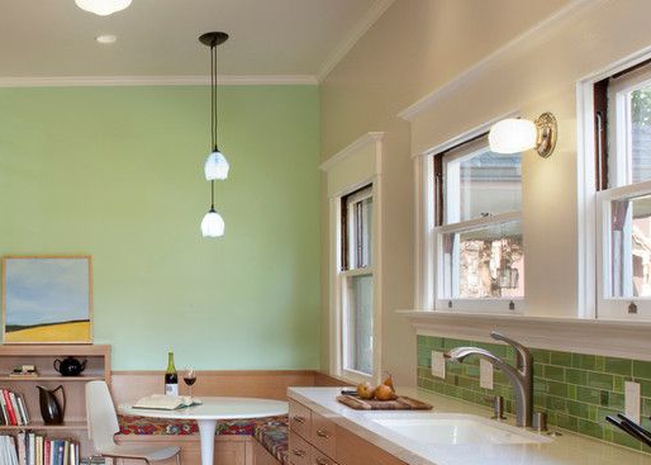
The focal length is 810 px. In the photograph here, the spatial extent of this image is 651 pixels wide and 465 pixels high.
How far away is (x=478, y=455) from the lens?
2.22 meters

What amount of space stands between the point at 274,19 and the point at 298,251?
1.76 m

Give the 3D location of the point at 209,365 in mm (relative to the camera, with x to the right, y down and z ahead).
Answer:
(-828, 950, 5657)

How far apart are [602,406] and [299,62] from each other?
3643 millimetres

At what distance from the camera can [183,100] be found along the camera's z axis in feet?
19.0

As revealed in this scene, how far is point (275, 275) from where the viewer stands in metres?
5.80

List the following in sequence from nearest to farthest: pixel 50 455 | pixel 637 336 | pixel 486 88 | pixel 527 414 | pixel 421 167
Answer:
pixel 637 336 < pixel 527 414 < pixel 486 88 < pixel 421 167 < pixel 50 455

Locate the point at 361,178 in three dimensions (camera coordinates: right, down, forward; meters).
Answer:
(0.20, -0.31, 4.74)

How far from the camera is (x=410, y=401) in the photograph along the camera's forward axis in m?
3.29

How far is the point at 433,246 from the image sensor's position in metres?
3.82

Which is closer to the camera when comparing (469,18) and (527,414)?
(527,414)

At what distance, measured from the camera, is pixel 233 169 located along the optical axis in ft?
19.0

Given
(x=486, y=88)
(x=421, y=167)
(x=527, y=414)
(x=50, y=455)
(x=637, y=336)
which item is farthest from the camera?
(x=50, y=455)

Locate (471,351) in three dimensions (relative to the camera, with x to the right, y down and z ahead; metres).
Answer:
(0.48, 0.40, 2.72)

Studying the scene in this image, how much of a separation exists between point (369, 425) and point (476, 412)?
61cm

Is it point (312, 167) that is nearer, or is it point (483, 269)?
point (483, 269)

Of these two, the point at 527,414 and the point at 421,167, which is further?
the point at 421,167

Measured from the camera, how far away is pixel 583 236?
262 cm

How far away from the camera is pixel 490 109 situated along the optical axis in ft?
10.4

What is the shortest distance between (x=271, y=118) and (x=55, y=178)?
160 centimetres

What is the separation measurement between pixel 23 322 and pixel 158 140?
1599mm

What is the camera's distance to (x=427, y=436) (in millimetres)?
2902

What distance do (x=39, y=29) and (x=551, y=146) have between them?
3.19 meters
